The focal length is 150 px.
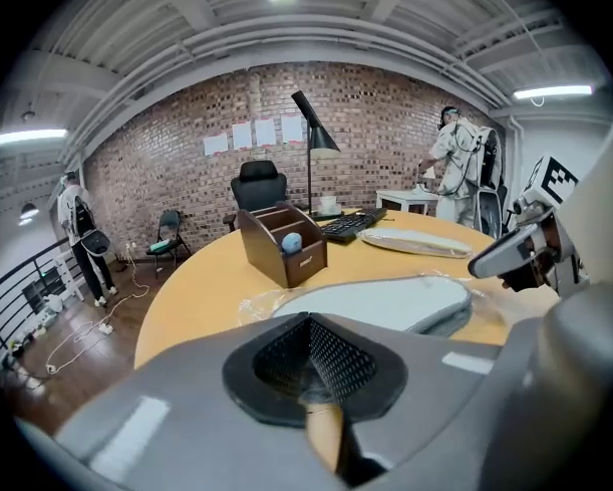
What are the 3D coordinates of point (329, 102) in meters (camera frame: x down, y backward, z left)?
(-1.561, -1.267, -0.253)

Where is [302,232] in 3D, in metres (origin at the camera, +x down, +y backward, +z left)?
(-0.025, -0.293, 0.008)

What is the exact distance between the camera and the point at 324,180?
1.624 metres

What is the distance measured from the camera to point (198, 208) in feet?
5.409

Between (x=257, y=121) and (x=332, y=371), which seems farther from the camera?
(x=257, y=121)

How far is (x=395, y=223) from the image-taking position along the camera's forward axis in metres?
0.523

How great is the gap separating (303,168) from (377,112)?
1130 millimetres

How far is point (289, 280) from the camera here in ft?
0.769

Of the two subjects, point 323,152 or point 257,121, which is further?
point 257,121

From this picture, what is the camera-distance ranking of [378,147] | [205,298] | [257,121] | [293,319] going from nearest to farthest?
[293,319], [205,298], [257,121], [378,147]

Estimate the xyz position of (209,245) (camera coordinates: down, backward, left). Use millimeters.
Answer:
(1, -461, 329)

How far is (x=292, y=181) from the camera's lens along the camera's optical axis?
1611mm

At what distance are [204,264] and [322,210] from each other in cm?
50.5

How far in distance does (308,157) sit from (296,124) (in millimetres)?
1270

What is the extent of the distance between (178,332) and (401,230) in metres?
0.508

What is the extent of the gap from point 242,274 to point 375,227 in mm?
436

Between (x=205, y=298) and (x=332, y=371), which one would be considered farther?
(x=205, y=298)

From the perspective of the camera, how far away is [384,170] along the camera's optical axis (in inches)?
62.84

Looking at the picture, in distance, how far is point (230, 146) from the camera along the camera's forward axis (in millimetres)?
1398

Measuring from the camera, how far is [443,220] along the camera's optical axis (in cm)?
52.4

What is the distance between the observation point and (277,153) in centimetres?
147.4

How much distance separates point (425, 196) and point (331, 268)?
1577 millimetres

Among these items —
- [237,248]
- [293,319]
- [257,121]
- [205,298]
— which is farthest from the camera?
[257,121]
